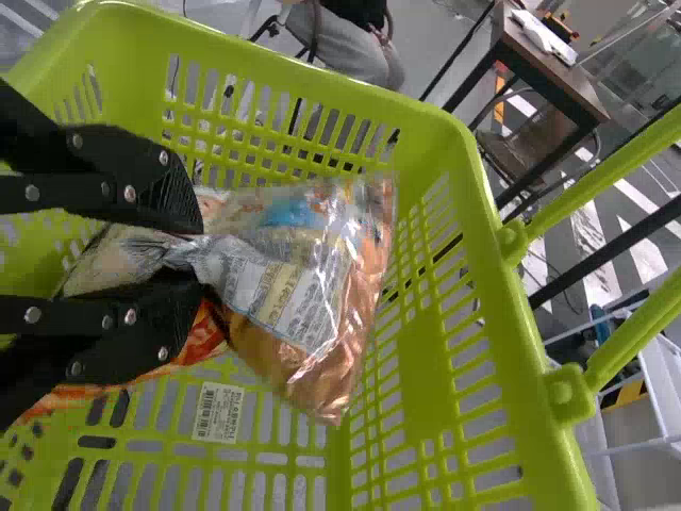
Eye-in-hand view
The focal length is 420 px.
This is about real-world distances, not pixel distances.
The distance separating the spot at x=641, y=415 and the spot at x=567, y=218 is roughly 1.91 m.
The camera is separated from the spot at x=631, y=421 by 1.68 m.
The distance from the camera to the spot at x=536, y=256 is 2.59 m.
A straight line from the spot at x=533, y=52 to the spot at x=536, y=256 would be 1.80 m long.
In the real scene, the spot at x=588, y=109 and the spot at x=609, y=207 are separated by 3.57 m, point to point.
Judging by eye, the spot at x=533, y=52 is 1.02 m from the camera.
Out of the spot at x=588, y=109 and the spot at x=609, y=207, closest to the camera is the spot at x=588, y=109.
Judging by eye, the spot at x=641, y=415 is 1.66 m from the camera.
